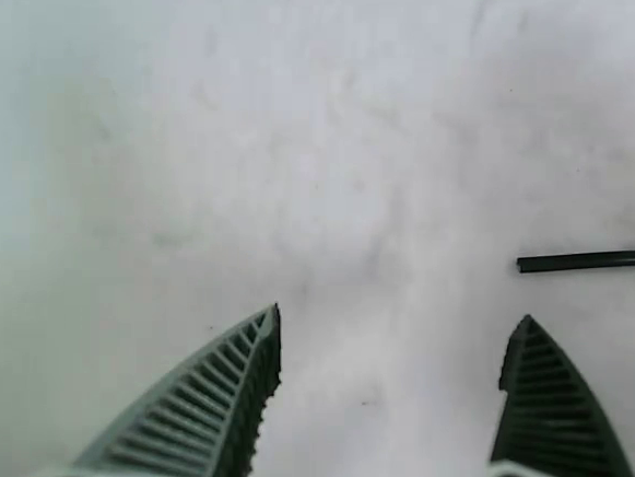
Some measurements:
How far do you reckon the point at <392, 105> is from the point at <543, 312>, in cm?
Around 7.6 centimetres

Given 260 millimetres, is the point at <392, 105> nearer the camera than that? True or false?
True

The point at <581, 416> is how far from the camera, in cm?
Around 8.8 centimetres

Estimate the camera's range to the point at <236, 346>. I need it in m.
Around 0.111 metres

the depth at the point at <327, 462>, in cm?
Around 15.0 centimetres

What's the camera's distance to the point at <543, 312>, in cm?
Around 15.0 centimetres

